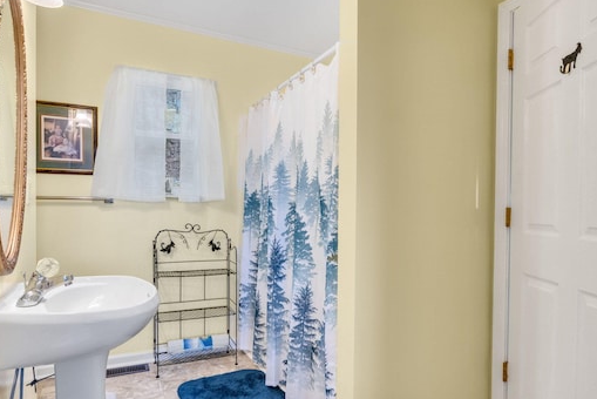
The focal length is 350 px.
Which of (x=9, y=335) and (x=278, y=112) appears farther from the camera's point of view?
(x=278, y=112)

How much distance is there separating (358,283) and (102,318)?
3.16 feet

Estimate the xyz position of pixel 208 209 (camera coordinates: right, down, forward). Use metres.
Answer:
(-0.73, 0.08, 2.78)

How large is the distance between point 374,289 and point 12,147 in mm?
1571

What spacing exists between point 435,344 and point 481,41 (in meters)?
1.51

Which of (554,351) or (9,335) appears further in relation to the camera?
(554,351)

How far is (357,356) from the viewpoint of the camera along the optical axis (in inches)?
57.4

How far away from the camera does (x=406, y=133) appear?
1.60m

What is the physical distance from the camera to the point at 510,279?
5.73 feet

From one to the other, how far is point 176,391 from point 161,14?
258cm

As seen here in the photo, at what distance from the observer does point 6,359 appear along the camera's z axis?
1000 millimetres

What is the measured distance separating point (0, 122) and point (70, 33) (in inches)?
61.8

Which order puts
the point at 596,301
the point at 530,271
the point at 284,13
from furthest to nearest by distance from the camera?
1. the point at 284,13
2. the point at 530,271
3. the point at 596,301

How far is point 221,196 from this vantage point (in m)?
2.72

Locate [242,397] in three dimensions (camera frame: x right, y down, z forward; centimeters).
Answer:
(-34, 119, 203)

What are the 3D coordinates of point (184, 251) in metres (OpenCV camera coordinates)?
(-0.89, 0.41, 2.68)

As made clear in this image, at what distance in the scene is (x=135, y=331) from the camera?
1.20m

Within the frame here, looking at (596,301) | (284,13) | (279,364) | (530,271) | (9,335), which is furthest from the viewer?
(284,13)

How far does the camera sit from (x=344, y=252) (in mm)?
1536

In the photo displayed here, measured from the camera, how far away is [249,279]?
256cm

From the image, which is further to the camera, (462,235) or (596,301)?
(462,235)

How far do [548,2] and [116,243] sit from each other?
2.78 m

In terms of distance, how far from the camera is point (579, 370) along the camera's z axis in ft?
4.46
